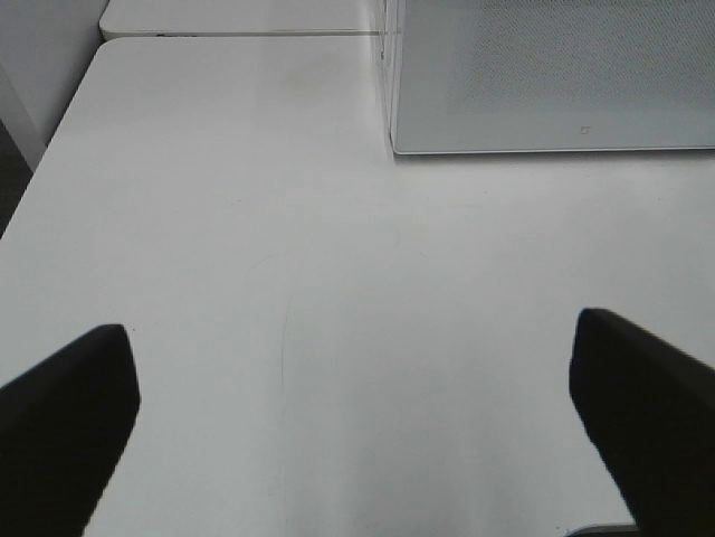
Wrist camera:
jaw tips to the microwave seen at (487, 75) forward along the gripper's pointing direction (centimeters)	38
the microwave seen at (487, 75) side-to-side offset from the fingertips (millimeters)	right 117
